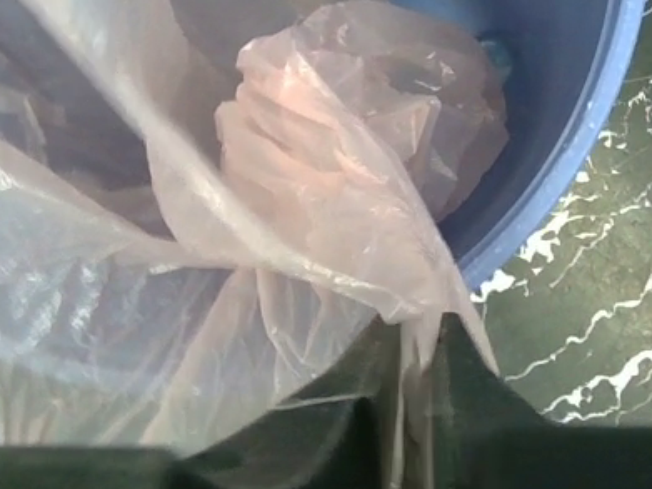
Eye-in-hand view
(1) Tell me which of point (147, 368) and point (471, 12) sits nearer to the lens. Tell me briefly.
Solution: Point (147, 368) is closer to the camera.
(2) What's the camera's distance to point (609, 37)? (in millimeters) Tell me briefly.
Solution: Approximately 168 millimetres.
(3) Depth check: is point (609, 341) in front of point (92, 269) from the camera's point of view? Answer yes or no.
Solution: No.
